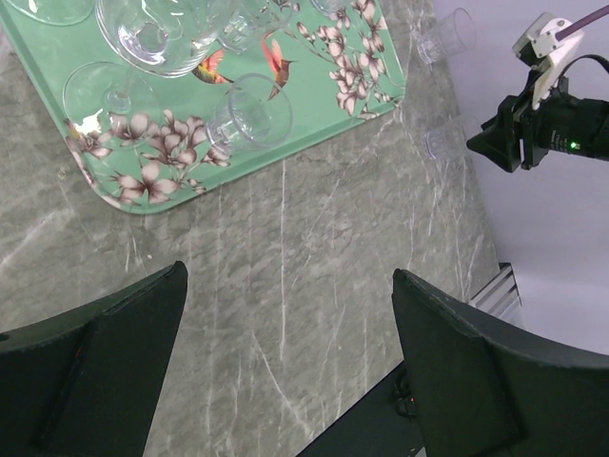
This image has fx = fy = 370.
Question: Would the small tumbler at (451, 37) be narrow enough to fit between fingers spread 0.03 metres apart?
(1) No
(2) Yes
Answer: 1

Question: Which way across the photo must the small tumbler be dragged so that it reaches the teal flowered rectangular tray at (345, 81)? Pick right or left.
(1) right
(2) left
Answer: 2

